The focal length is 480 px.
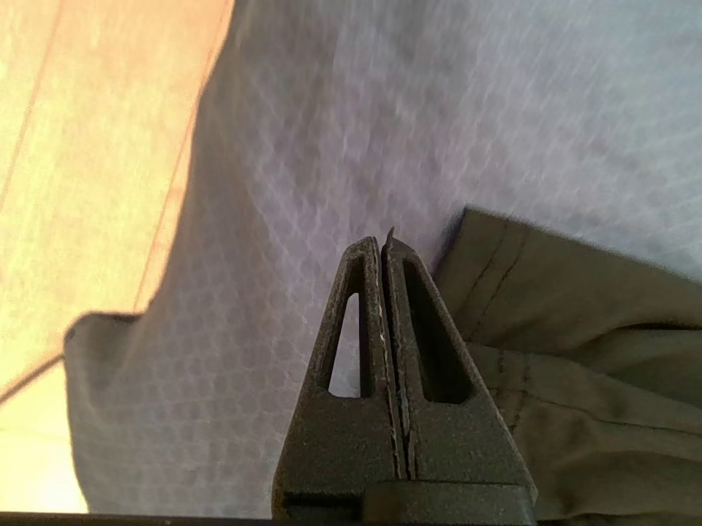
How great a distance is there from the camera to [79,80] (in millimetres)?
657

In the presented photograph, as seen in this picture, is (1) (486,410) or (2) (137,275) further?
(2) (137,275)

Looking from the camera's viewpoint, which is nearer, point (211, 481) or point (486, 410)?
point (486, 410)

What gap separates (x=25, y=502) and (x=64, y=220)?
16.25 inches

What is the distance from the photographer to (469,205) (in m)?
0.156

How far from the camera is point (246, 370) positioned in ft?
0.517

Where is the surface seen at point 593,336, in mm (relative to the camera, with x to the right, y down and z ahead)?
(85, 26, 169)

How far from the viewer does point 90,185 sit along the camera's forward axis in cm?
66.7

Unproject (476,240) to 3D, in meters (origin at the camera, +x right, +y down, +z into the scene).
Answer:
(0.040, -0.007, 0.153)

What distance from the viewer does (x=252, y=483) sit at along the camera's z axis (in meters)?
0.158

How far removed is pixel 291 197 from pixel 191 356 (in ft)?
0.220

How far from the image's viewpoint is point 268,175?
0.535 ft

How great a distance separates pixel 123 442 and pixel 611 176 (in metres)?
0.205

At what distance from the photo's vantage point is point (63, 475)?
0.674 metres

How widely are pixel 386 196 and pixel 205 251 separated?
7.2cm

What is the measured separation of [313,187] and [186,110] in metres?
0.622

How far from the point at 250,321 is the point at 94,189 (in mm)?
621

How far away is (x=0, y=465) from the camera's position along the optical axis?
648 mm

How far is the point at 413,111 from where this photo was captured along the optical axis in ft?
0.501

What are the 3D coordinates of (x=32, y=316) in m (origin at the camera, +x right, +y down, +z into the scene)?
(-0.449, 0.076, 0.652)

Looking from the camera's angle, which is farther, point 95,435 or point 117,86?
point 117,86

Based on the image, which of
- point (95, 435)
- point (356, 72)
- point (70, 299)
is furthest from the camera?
point (70, 299)

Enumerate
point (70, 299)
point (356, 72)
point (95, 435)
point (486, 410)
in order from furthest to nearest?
point (70, 299)
point (95, 435)
point (356, 72)
point (486, 410)
